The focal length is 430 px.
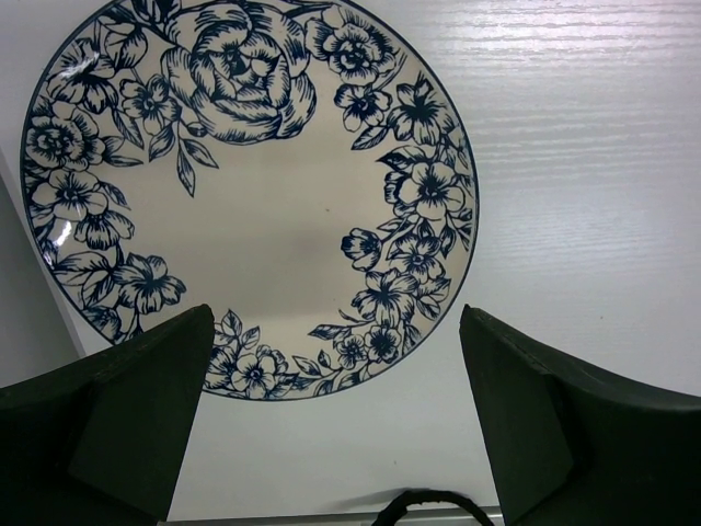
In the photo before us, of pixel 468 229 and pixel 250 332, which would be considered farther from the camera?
pixel 250 332

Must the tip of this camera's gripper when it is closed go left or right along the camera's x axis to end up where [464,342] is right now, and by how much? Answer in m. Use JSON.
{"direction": "right", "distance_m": 0.044}

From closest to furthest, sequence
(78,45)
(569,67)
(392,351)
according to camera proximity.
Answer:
(78,45) < (569,67) < (392,351)

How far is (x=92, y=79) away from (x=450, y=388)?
0.862ft

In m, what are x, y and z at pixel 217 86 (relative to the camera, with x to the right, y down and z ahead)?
(-0.062, -0.081, 0.194)

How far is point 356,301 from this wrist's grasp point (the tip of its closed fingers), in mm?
98

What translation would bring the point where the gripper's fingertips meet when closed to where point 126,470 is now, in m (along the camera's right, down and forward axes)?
(-0.043, 0.027, -0.056)

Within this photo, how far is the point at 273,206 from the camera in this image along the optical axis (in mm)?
221

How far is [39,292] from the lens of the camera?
0.253 meters

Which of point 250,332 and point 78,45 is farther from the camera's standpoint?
point 250,332

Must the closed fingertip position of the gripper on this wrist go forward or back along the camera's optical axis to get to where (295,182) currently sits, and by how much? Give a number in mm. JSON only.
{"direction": "forward", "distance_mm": 66}

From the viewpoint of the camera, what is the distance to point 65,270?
8.62 inches

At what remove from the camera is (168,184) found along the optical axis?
0.704 feet

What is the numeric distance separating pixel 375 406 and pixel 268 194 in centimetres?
16.2

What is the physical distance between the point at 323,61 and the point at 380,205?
0.073 metres

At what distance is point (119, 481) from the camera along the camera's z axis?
0.091m

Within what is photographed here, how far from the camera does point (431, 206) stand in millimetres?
217

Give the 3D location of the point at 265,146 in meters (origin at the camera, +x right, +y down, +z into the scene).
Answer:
(-0.043, -0.057, 0.207)

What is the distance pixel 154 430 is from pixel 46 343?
22.1 cm

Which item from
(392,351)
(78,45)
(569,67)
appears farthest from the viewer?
(392,351)

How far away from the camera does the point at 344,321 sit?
251 millimetres

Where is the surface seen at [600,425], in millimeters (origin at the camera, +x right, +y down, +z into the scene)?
(38, 25, 66)

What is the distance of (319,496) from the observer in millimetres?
335

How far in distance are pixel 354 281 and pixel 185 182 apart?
10.2cm

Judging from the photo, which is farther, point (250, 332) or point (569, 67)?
point (250, 332)

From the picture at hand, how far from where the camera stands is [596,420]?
67mm

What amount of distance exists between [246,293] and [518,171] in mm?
161
